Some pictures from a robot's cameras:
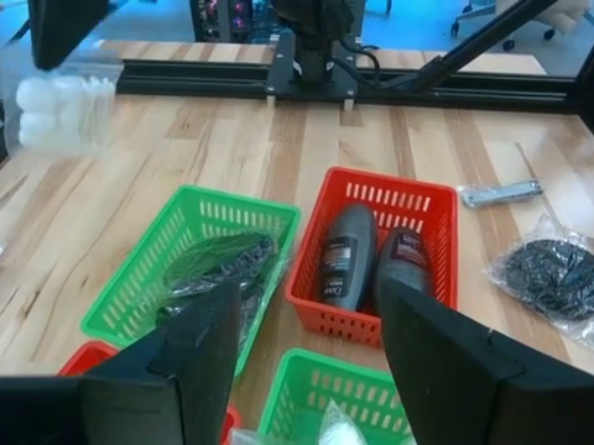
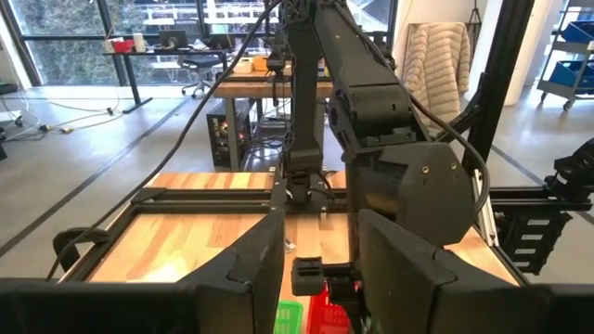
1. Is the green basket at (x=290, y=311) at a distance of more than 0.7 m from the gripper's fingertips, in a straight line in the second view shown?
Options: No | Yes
No
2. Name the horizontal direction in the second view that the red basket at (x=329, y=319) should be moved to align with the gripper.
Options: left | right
left
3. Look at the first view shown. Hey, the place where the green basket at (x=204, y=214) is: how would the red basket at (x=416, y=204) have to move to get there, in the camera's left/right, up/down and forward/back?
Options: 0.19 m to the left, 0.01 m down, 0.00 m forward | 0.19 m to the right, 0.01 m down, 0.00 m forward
0.19 m to the left, 0.01 m down, 0.00 m forward
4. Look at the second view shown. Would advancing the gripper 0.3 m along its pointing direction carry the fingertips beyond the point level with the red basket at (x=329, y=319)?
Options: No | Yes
Yes
